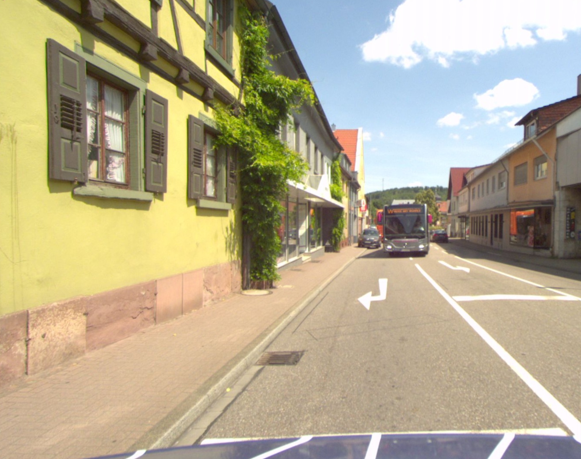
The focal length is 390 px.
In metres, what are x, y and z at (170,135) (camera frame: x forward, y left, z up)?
(6.71, 1.73, 1.45)

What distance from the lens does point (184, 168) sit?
6971 mm

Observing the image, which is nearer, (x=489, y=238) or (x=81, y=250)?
(x=81, y=250)

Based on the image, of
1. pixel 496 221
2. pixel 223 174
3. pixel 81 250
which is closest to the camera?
pixel 81 250

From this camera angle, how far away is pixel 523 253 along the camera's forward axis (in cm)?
2182

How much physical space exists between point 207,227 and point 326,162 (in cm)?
1711

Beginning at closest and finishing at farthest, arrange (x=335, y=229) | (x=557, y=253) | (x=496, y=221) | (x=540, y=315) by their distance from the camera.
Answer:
(x=540, y=315) < (x=557, y=253) < (x=335, y=229) < (x=496, y=221)

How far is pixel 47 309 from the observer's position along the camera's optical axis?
4.61m

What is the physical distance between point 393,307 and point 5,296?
6.13m

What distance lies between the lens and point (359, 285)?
1161 centimetres

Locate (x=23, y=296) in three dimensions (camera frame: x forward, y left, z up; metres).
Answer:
(4.36, 2.40, -0.64)

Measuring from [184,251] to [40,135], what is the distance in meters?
3.04

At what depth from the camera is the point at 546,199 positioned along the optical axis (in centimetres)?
1882

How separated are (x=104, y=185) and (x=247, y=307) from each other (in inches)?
147

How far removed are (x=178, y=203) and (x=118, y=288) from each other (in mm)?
1811

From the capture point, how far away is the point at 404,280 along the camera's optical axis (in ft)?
40.1

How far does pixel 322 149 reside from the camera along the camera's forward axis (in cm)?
2165

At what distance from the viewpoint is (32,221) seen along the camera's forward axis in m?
4.46

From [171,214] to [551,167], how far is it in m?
19.4

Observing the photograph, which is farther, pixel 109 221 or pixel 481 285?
pixel 481 285

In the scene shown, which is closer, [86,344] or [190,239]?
[86,344]

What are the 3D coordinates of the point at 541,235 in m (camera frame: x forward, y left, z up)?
(20.50, -14.80, -0.31)

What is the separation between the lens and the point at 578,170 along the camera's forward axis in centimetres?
1547
